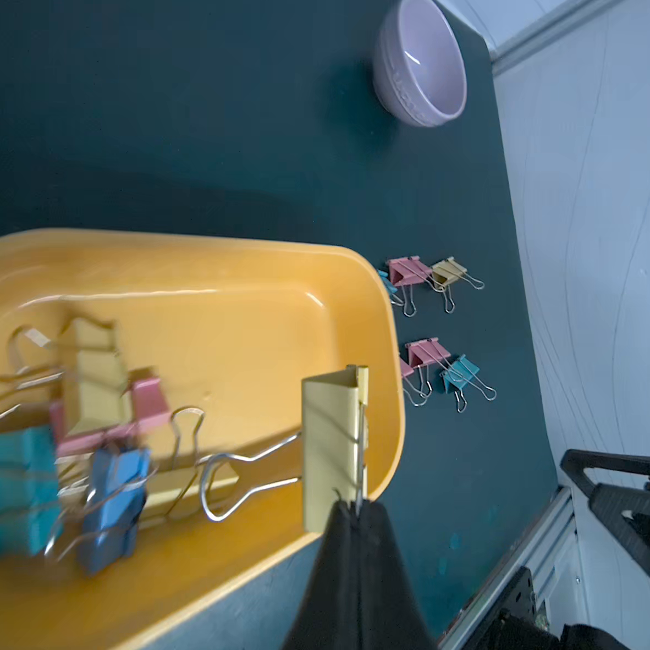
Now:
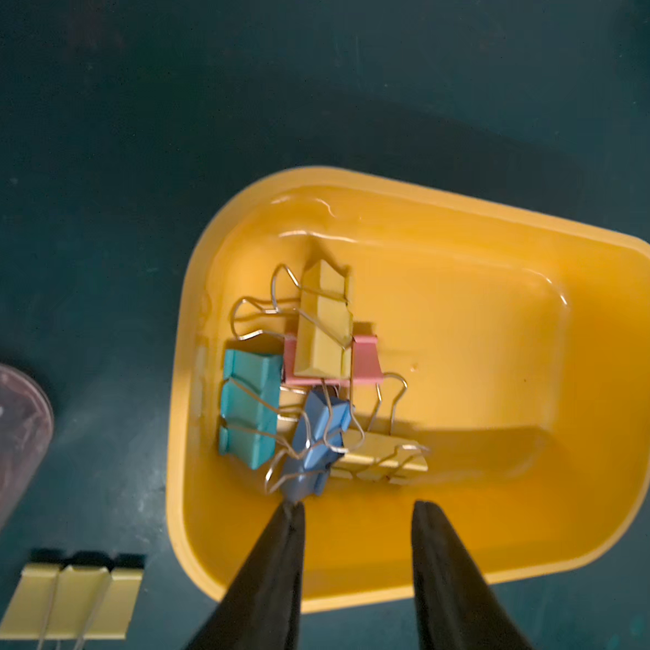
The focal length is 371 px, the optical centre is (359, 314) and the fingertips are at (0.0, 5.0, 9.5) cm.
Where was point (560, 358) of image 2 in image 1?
[331, 351]
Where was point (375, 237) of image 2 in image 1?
[136, 288]
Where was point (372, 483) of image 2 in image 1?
[188, 519]
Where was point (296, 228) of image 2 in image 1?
[40, 295]
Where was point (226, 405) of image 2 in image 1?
out of view
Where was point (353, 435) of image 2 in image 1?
[157, 478]
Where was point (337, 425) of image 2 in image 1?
[135, 474]
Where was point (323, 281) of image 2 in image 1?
[82, 337]
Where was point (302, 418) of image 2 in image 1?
[90, 480]
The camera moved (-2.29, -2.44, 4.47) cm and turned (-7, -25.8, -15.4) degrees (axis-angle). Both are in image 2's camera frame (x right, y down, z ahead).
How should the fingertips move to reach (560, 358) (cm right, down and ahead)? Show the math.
Same point in image 1: (331, 351)
Lens distortion: small
Corrected for the turn = (331, 351) rotated by (7, 25.8, 15.4) degrees = (499, 321)
Parallax in x = 499 - 560 = -61 px
Pixels from centre = 499 - 359 = 140 px
Depth = (focal length * move right - pixels from centre * move ahead) / parallax = (371 * (-2.29) - 140 * 4.47) / (-61) = (-849.59 - 625.8) / (-61) = -1475.39 / (-61) = 24.2 cm
Right of the camera: about 13.1 cm
Down from the camera: about 2.7 cm
From the fingertips = (right, down, depth) - fingertips = (13.1, 2.7, 24.2) - (0.0, 5.0, 9.5) = (13.1, -2.3, 14.7) cm
Would closing now pinch that exact spot? no
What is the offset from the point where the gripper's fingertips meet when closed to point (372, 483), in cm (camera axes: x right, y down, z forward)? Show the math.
Same point in image 1: (188, 519)
Lens distortion: small
Corrected for the turn = (188, 519) rotated by (7, 25.8, 15.4) degrees = (334, 421)
Parallax in y = 421 - 483 = -62 px
Pixels from centre = 421 - 314 = 107 px
Depth = (focal length * move down - pixels from centre * move ahead) / parallax = (371 * (-2.44) - 107 * 4.47) / (-62) = (-905.24 - 478.29) / (-62) = -1383.53 / (-62) = 22.3 cm
Right of the camera: about 0.7 cm
Down from the camera: about 9.5 cm
From the fingertips = (right, down, depth) - fingertips = (0.7, 9.5, 22.3) - (0.0, 5.0, 9.5) = (0.7, 4.5, 12.8) cm
Would closing now pinch that exact spot? no
